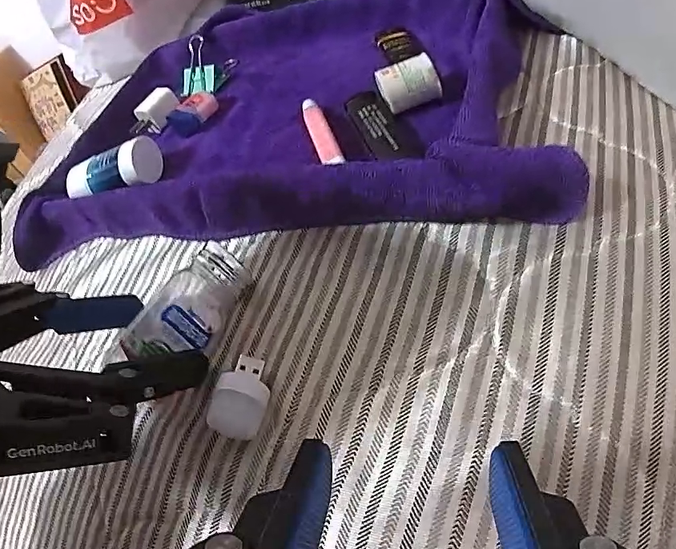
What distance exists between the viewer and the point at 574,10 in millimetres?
244

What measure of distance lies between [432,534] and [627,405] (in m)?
0.09

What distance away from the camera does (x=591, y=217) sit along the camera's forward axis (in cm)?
20.0

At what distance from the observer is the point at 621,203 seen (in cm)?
20.0

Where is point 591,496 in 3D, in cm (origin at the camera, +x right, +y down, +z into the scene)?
(8.5, 7.5, 13.9)

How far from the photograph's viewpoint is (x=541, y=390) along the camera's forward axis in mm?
168

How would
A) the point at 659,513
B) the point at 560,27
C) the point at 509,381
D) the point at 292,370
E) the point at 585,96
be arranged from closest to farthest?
the point at 659,513, the point at 509,381, the point at 292,370, the point at 585,96, the point at 560,27

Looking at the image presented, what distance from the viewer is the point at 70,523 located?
8.27 inches

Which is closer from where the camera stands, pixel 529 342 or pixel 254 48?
pixel 529 342

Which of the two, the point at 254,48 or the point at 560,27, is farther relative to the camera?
the point at 254,48

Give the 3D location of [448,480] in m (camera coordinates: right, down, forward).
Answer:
(0.038, 0.073, 0.161)

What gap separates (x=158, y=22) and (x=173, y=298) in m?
0.39

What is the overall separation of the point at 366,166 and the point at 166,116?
8.75 inches

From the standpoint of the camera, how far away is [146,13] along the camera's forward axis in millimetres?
442

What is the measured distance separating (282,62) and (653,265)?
318 mm

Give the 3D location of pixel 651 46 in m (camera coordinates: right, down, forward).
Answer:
(0.162, -0.131, 0.207)

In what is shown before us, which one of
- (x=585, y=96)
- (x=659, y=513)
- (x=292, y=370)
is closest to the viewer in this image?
(x=659, y=513)

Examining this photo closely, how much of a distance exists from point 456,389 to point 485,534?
57mm

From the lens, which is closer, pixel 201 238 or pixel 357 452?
pixel 357 452

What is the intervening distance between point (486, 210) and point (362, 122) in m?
0.10

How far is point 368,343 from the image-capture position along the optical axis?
0.680 feet

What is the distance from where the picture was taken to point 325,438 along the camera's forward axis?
0.19m

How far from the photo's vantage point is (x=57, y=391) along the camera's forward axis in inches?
6.49
